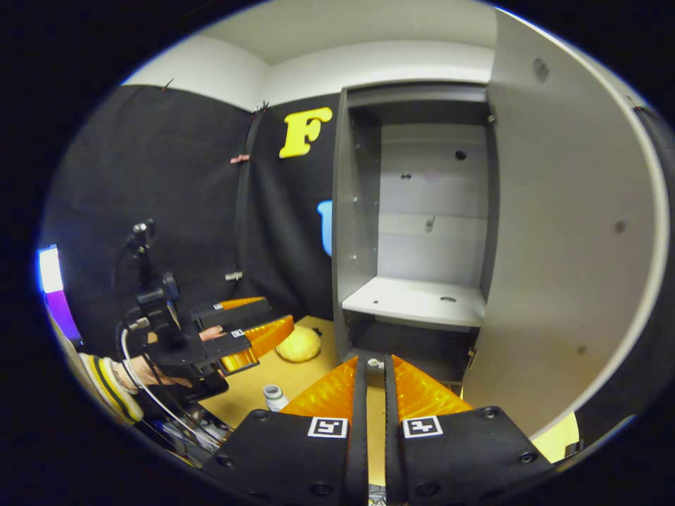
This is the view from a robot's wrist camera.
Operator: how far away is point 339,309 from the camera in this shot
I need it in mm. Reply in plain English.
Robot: Point 339,309 has a depth from the camera of 469 millimetres.
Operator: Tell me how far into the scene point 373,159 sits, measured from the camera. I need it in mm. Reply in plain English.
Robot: The depth of point 373,159 is 549 millimetres.
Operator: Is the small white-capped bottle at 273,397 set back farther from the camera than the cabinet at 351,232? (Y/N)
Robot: N
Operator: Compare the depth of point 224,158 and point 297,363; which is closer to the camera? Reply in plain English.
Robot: Of point 224,158 and point 297,363, the camera is closer to point 297,363.
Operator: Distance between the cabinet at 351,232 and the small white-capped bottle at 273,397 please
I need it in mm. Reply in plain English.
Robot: Measured in 3D, the distance from the cabinet at 351,232 to the small white-capped bottle at 273,397 is 399 millimetres.
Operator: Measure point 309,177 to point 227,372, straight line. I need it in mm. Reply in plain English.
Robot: The distance from point 309,177 to point 227,372 is 863 millimetres.
